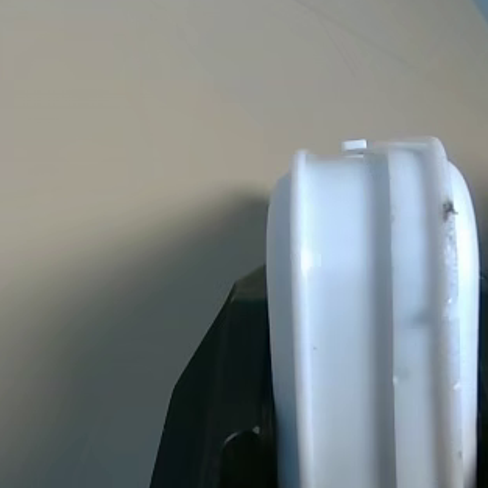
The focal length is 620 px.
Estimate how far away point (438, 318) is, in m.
0.082
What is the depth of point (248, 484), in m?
0.080
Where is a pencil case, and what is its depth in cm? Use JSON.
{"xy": [368, 315], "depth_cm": 8.3}
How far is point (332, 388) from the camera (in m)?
0.083
